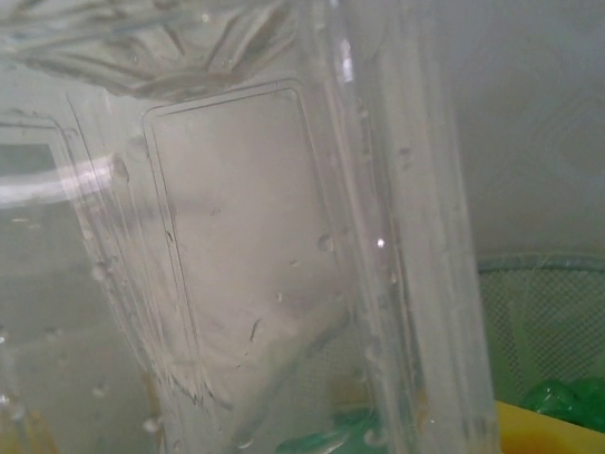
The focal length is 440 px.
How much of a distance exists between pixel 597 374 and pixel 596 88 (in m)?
0.152

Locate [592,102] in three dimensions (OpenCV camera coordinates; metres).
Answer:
(0.132, -0.057, 0.203)

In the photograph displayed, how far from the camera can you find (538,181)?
23.6 centimetres

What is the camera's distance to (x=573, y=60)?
19.6 centimetres

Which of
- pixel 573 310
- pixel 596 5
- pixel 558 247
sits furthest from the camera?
pixel 558 247

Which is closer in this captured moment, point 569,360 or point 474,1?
point 474,1

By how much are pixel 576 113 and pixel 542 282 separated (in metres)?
0.087

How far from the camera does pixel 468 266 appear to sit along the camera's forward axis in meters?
0.238

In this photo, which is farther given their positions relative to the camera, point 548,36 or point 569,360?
point 569,360

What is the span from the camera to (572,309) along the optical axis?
0.233m

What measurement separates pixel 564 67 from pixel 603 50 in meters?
0.015

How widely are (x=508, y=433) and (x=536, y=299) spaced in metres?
0.197

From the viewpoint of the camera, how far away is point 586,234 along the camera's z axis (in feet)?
0.800

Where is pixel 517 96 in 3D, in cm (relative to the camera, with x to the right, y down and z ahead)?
(10.4, -6.3, 21.4)

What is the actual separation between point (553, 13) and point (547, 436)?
0.186 metres

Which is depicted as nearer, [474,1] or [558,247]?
[474,1]

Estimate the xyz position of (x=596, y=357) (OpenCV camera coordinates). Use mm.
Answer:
(158, 70, 237)

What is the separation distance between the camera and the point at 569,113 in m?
0.209

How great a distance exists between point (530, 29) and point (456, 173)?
3.00 inches

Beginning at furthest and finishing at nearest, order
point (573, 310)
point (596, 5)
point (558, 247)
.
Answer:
point (558, 247)
point (573, 310)
point (596, 5)

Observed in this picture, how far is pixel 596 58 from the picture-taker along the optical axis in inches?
7.56

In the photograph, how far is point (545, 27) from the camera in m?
0.193

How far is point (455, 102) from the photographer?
0.228 m
